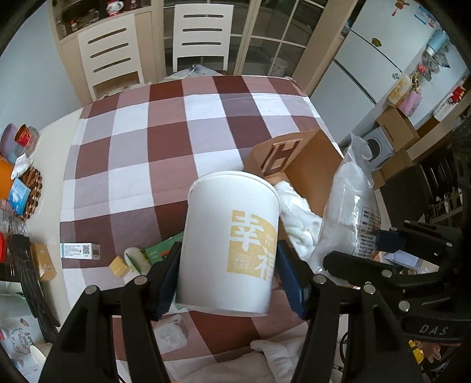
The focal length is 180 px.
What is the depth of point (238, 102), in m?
0.493
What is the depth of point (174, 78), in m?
0.925
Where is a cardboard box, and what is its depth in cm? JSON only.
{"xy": [312, 165], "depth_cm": 34.7}
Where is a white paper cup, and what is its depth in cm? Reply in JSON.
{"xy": [232, 236], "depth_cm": 8.8}
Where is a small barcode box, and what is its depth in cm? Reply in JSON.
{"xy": [79, 250], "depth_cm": 25.6}
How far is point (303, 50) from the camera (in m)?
1.281
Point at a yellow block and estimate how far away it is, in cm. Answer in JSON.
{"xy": [119, 265], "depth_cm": 27.6}
